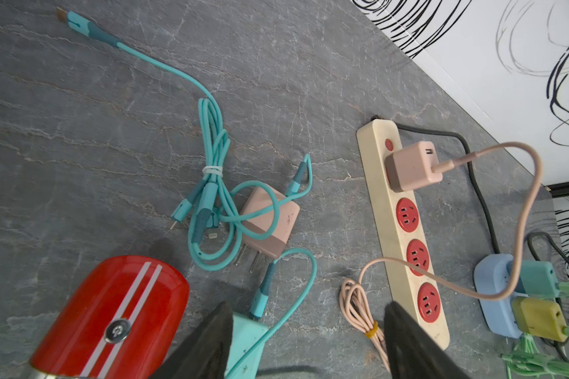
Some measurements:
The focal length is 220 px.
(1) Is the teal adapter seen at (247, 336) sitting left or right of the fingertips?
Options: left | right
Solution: left
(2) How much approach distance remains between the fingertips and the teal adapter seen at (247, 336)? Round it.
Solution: 0.03 meters.
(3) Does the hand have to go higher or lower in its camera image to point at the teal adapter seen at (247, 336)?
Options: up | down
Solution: down
